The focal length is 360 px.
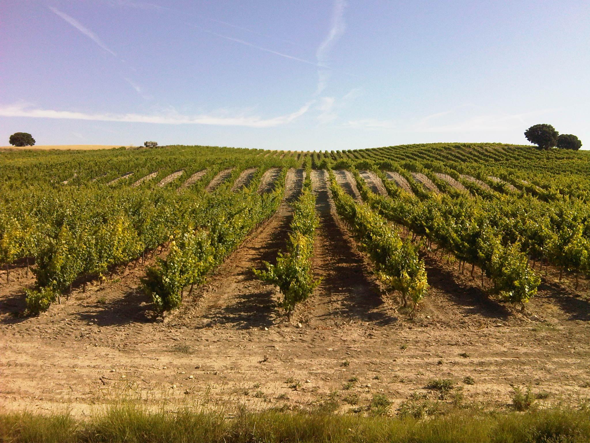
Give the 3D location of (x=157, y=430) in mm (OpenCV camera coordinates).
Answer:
(-2350, 3570, 6148)

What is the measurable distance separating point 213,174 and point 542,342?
168ft

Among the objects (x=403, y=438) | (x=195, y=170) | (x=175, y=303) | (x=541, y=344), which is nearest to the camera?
(x=403, y=438)

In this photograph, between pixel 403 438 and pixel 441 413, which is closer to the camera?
pixel 403 438

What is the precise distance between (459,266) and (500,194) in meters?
25.1

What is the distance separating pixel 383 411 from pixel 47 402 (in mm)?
7162

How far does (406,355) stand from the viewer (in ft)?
33.3

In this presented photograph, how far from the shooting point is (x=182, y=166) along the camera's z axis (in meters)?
63.2

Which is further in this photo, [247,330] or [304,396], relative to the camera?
[247,330]

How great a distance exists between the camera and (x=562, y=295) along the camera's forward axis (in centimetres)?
1506

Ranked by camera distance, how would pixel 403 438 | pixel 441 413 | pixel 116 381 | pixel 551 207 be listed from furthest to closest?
pixel 551 207 → pixel 116 381 → pixel 441 413 → pixel 403 438

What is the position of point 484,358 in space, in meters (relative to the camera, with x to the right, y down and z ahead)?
(5.18, 3.76, 9.87)

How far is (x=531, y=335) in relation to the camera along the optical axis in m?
11.4

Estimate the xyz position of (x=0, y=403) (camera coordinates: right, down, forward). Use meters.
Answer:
(-6.23, 3.85, 7.62)

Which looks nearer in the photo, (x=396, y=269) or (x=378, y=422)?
(x=378, y=422)

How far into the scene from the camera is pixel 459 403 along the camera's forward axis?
773cm

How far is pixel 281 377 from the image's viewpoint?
9.02m

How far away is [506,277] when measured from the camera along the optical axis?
1308 cm

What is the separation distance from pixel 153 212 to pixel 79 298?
9260 millimetres

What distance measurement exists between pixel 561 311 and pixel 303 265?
9715 millimetres

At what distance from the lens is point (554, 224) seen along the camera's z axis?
21500 mm

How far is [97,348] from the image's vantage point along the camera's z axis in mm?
10477

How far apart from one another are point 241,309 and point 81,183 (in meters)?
43.4
